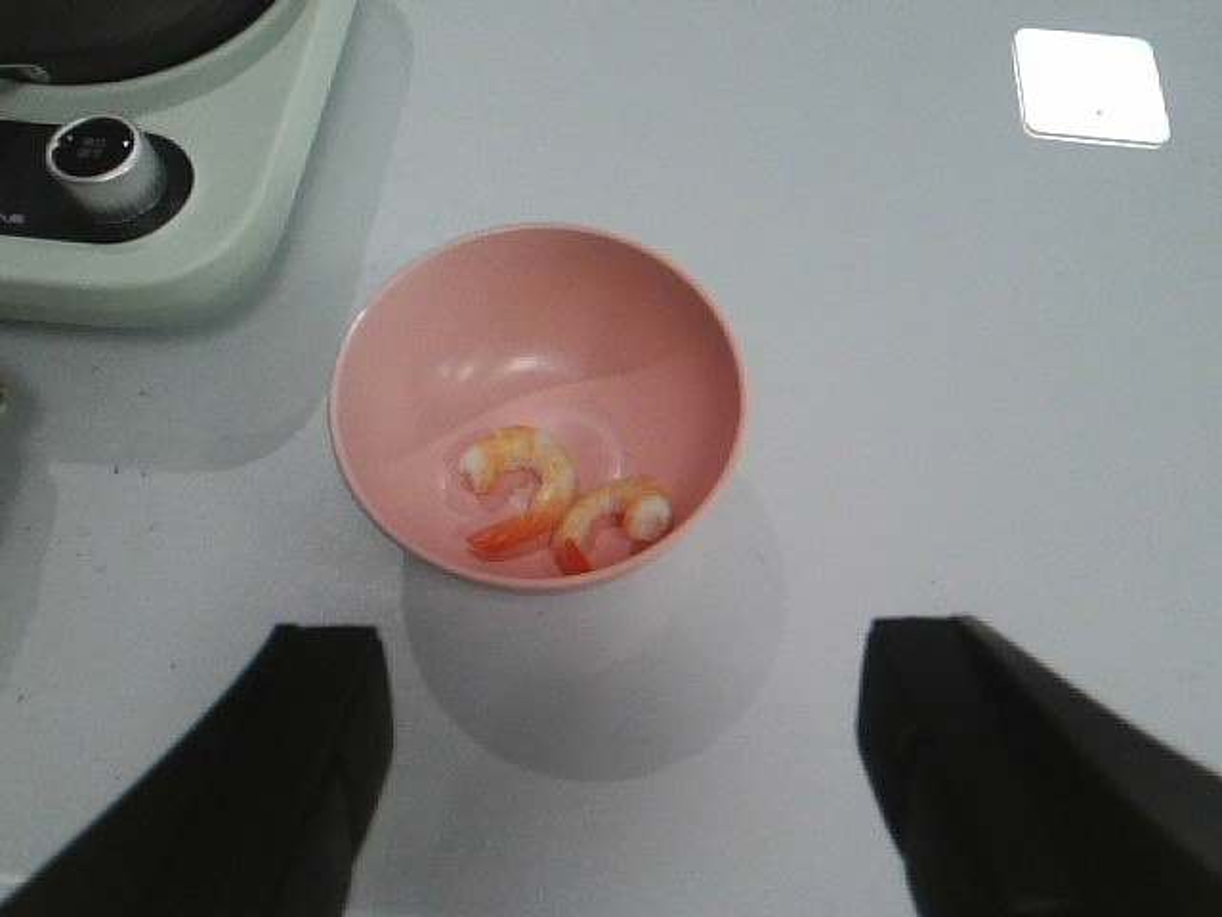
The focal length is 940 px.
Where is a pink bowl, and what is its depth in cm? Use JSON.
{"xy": [562, 329], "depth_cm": 35.5}
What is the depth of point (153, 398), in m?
0.365
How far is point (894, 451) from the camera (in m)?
0.364
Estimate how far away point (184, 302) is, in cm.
33.3
